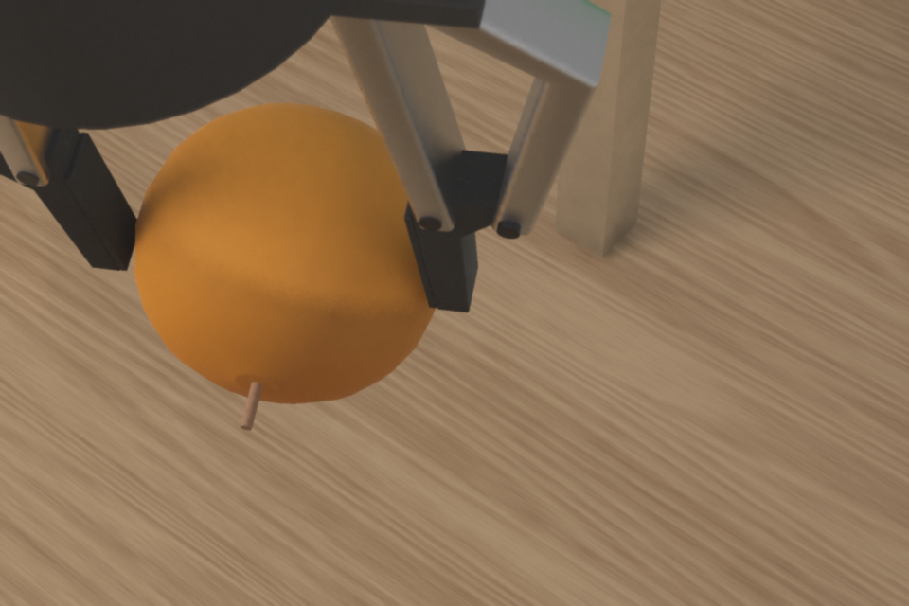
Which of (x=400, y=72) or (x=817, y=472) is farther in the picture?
(x=817, y=472)

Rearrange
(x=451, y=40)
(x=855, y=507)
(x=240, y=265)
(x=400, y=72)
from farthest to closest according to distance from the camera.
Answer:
(x=451, y=40), (x=855, y=507), (x=240, y=265), (x=400, y=72)

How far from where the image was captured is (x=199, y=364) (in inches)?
14.10

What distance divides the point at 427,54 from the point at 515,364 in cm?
132.4

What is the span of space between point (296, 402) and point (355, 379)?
0.70 inches

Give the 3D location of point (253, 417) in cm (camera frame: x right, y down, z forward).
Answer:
(-4.3, 2.4, 35.4)

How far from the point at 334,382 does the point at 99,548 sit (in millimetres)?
1176

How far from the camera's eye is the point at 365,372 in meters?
0.357

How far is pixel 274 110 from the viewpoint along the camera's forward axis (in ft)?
1.165

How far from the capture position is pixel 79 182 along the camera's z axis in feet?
1.109

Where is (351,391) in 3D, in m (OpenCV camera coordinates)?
(-0.023, 0.019, 0.366)

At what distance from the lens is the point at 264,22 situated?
236mm

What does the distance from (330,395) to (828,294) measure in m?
1.358

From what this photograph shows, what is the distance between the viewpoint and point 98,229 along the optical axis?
352 mm

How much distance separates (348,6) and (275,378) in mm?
118

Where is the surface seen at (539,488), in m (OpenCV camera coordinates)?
(0.077, 0.168, 1.516)

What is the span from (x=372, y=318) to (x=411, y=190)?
0.049 metres

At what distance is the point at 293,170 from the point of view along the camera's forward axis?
341 millimetres

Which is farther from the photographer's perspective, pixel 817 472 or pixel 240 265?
pixel 817 472

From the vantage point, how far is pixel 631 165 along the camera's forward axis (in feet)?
5.348

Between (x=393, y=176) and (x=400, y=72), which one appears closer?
(x=400, y=72)

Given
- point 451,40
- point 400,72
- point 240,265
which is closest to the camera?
point 400,72

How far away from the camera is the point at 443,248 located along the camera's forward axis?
1.083 ft
